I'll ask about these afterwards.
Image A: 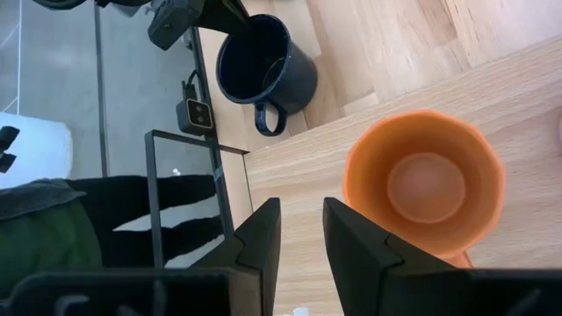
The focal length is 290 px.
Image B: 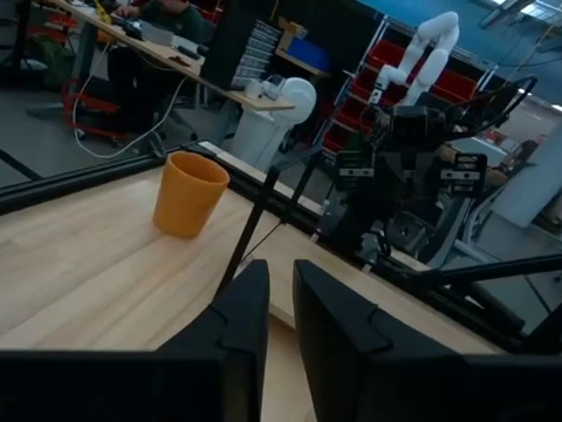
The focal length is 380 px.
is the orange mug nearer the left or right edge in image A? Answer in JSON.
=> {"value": "right"}
